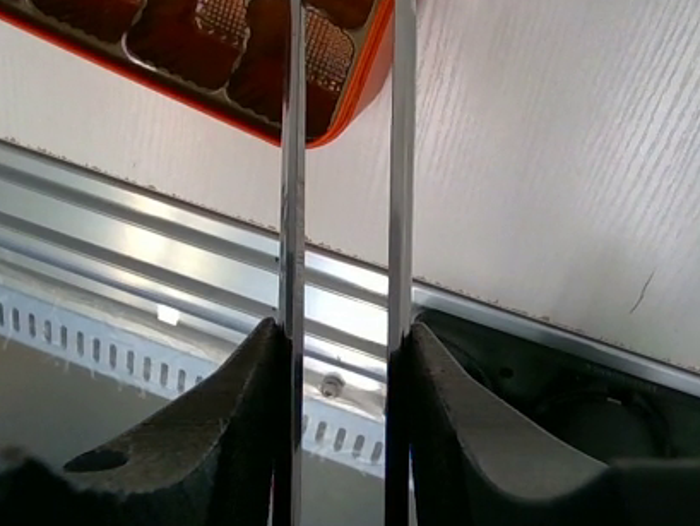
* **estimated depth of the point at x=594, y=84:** 26.3cm
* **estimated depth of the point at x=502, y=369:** 32.9cm
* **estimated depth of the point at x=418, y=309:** 33.1cm
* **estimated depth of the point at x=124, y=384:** 41.0cm
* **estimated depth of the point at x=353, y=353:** 35.2cm
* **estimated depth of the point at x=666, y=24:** 24.6cm
